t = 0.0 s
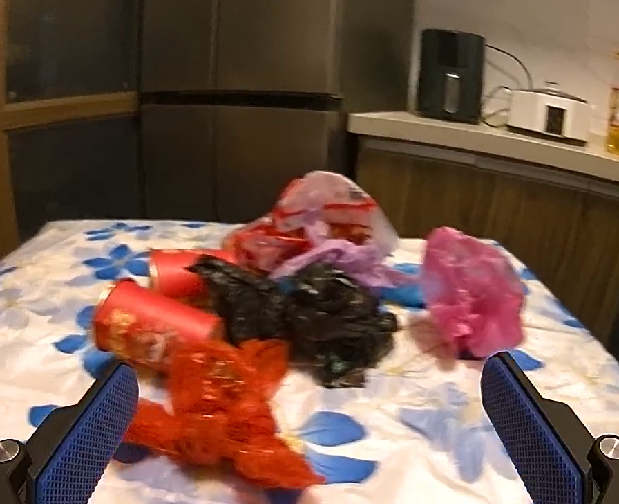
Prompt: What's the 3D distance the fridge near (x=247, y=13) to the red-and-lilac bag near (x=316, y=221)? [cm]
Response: about 79.6 cm

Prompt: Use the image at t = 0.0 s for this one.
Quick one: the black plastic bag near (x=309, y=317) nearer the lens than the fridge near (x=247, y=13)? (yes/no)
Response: yes

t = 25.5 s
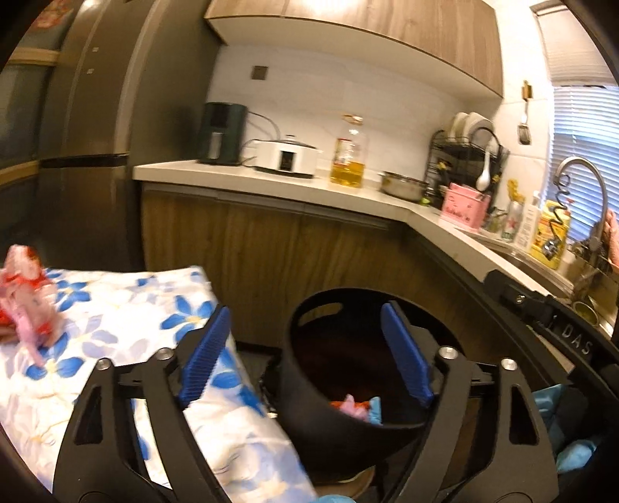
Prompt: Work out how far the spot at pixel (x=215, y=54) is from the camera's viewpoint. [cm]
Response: about 90.7 cm

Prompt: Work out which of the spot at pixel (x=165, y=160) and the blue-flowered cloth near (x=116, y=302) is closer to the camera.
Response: the blue-flowered cloth near (x=116, y=302)

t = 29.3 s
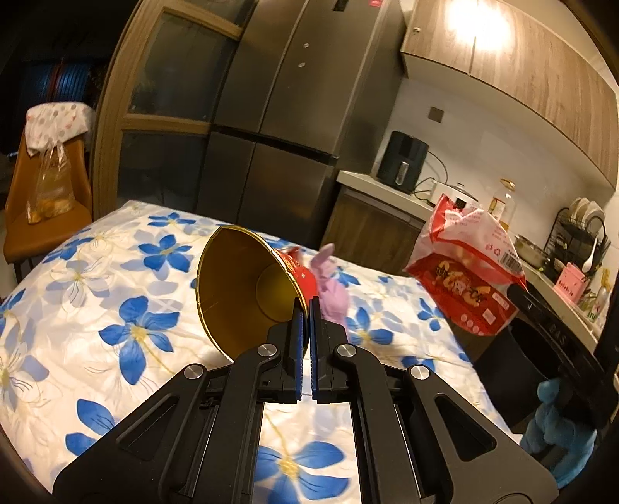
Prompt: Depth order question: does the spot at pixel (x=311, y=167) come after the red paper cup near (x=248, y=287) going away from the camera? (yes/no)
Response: yes

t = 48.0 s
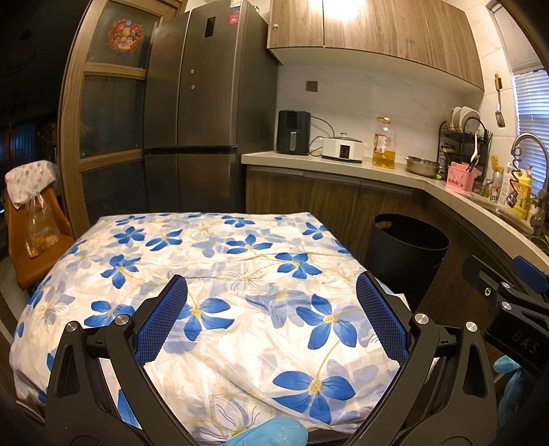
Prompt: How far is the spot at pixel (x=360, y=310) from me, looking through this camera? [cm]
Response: about 29.9 cm

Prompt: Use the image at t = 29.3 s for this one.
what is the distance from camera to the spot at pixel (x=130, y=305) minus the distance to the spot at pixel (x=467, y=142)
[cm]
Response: about -87.2 cm

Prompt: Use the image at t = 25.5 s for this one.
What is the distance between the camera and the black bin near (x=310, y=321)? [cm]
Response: about 31.4 cm

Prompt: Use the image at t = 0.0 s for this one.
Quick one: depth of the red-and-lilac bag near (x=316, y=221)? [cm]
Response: about 48.4 cm

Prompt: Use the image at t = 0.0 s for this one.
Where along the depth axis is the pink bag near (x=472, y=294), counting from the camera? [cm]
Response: about 33.0 cm

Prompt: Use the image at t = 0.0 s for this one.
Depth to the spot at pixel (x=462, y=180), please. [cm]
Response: about 100.4 cm

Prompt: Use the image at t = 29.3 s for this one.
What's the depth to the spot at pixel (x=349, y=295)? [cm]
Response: about 40.3 cm

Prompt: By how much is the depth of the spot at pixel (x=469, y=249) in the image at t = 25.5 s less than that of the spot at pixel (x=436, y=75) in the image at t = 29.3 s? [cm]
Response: 50.4 cm

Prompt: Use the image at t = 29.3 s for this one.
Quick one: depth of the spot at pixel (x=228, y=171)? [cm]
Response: about 105.9 cm

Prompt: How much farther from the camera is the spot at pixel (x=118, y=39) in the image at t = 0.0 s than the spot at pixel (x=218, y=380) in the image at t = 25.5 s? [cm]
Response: 99.9 cm

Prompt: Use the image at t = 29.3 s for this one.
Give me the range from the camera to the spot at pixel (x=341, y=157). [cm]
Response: about 89.9 cm

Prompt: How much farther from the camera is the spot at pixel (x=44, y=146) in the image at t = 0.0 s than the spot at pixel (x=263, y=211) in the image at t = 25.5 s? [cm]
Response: 32.5 cm

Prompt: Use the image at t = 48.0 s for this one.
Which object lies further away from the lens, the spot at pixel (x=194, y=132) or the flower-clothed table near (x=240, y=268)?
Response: the spot at pixel (x=194, y=132)

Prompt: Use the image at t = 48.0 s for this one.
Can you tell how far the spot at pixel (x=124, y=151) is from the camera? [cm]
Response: about 110.7 cm

